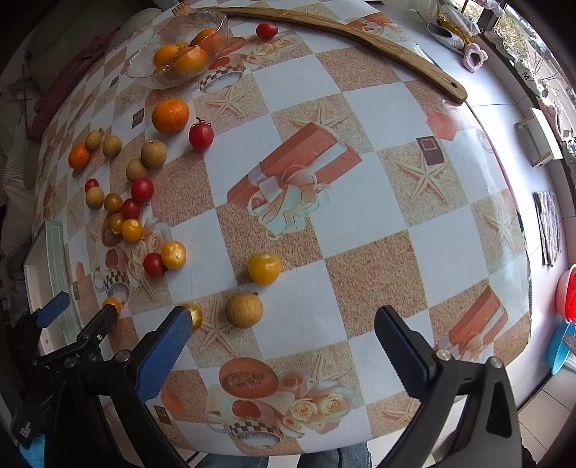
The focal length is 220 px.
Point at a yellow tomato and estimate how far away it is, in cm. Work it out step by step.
Position in the image: (265, 267)
Opposite edges: (248, 269), (281, 269)
Size in the image = 281 - 248 = 33 px
True size ≈ 2.2 cm
Distance = focal length * true size / size in the image = 220 * 2.2 / 33 = 14.7 cm
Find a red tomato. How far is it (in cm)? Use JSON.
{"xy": [143, 187], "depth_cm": 16.4}
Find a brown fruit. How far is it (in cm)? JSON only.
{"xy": [153, 153], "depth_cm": 15.8}
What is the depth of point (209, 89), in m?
0.176
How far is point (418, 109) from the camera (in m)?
0.139
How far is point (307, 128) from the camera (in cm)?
15.7
